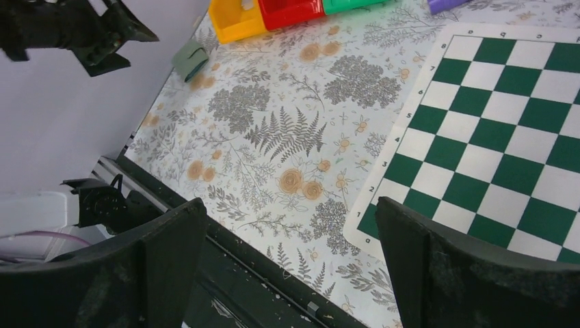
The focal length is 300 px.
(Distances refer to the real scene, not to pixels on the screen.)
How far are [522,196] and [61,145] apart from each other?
2.851ft

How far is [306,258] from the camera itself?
39.7cm

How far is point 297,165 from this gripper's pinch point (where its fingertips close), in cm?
30.6

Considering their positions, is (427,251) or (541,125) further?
(541,125)

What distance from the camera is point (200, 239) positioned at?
0.461ft

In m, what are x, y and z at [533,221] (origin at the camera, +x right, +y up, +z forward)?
(0.241, -0.054, 0.293)

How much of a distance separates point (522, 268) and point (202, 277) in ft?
1.556

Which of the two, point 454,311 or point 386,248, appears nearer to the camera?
point 454,311

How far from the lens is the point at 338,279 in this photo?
1.206 feet

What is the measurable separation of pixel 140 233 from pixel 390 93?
1.297 ft

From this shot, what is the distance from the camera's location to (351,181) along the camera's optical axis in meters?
0.403

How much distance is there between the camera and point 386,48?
17.64 inches

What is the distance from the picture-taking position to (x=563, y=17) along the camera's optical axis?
1.129 feet

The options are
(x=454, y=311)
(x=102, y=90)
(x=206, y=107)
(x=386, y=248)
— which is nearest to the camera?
(x=454, y=311)

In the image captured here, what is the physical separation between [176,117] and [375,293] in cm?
53.5

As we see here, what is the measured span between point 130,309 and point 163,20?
844 mm

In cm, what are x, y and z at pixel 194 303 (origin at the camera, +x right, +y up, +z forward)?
(-15.1, -20.9, 45.2)

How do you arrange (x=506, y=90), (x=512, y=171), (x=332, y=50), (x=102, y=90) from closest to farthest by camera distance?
(x=512, y=171) → (x=506, y=90) → (x=332, y=50) → (x=102, y=90)

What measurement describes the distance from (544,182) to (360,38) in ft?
1.061

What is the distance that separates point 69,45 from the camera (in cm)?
42.3

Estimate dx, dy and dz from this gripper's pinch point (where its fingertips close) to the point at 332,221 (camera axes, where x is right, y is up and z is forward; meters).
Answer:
(0.054, -0.054, 0.247)

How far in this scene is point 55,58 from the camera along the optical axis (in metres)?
0.620

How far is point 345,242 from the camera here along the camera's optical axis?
379 millimetres

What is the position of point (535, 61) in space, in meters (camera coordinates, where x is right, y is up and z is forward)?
(0.283, 0.124, 0.342)

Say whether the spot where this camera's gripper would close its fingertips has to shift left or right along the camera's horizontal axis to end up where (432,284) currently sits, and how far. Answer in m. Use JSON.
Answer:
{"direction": "right", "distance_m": 0.044}

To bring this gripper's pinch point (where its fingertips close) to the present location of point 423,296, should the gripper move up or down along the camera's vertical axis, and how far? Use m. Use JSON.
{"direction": "down", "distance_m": 0.025}
